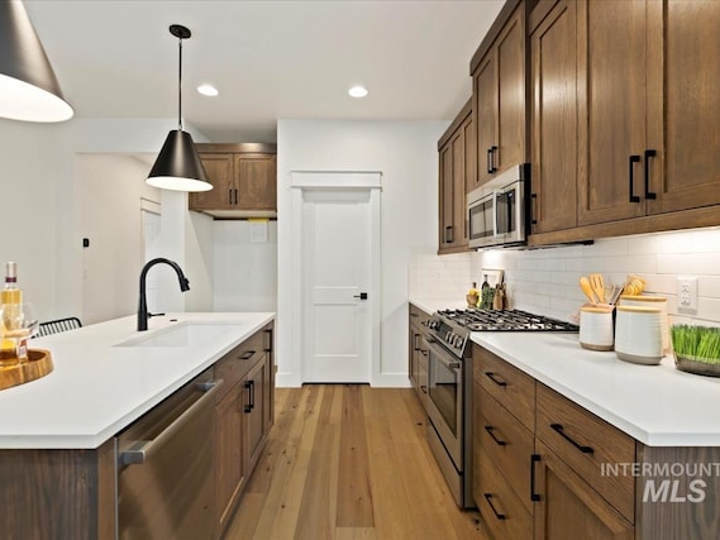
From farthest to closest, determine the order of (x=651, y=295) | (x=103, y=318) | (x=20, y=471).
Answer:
(x=103, y=318) > (x=651, y=295) > (x=20, y=471)

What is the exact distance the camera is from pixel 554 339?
5.80 feet

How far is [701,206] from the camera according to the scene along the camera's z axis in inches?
40.2

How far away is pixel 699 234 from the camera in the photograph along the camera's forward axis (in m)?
1.40

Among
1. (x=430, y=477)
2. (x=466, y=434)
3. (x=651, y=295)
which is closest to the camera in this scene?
(x=651, y=295)

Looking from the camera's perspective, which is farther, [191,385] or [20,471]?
[191,385]

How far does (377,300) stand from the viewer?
4.02 metres

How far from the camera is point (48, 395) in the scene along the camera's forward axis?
101cm

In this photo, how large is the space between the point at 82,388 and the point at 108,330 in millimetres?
1093

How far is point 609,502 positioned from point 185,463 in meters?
1.18

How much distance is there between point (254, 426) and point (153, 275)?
11.7ft

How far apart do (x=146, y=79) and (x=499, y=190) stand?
292 cm

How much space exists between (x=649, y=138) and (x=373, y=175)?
2977 mm

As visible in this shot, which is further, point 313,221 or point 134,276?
point 134,276

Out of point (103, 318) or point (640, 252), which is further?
point (103, 318)

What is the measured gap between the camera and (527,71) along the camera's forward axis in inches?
75.7

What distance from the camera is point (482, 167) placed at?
8.38ft

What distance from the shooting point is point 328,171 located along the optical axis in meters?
3.97

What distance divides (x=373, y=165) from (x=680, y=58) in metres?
3.06

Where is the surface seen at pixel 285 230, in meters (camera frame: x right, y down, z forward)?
(-0.76, -0.40, 3.94)

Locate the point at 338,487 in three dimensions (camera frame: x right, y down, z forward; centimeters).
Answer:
(-13, 124, 222)

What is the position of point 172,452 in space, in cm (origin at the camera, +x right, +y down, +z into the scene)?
(-55, 53, 113)

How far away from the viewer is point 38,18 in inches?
92.3
